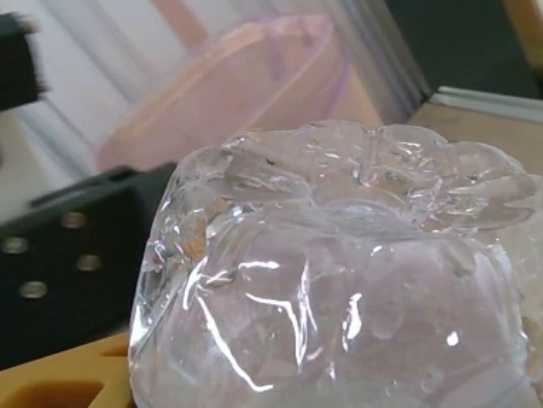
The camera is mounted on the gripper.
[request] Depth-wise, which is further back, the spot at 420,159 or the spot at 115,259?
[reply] The spot at 115,259 is more distant.
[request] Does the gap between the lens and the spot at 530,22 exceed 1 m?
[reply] no
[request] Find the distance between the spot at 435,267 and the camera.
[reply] It's roughly 0.063 m from the lens.
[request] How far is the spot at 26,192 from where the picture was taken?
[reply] Looks like 0.174 m.
